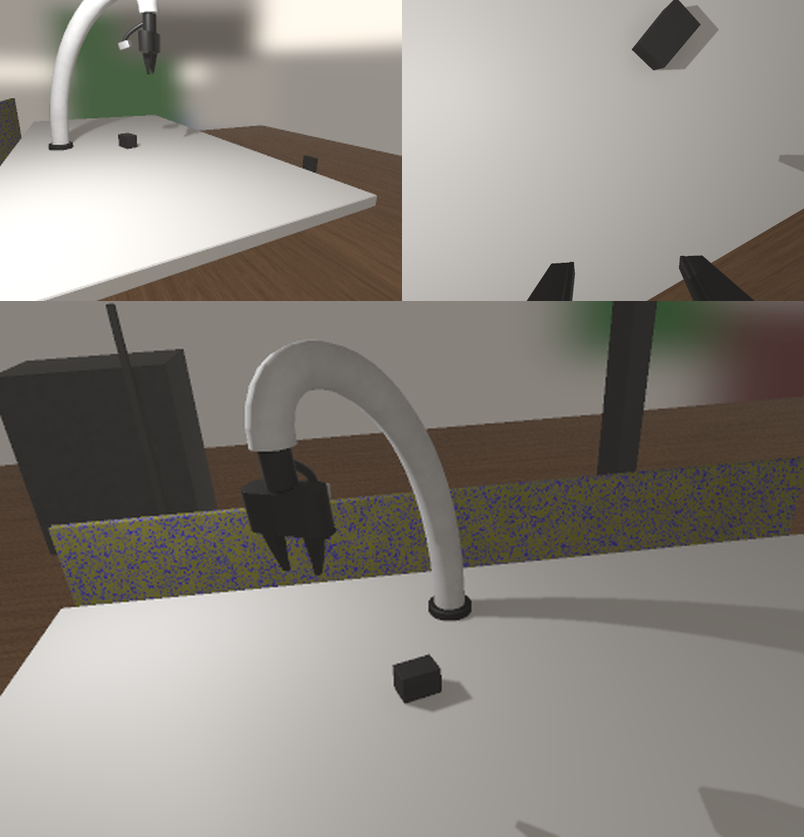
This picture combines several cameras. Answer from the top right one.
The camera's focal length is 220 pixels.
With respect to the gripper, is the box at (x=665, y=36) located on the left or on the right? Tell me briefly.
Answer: Looks like right.
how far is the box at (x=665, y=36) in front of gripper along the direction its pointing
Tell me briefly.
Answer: About 9.8 inches.
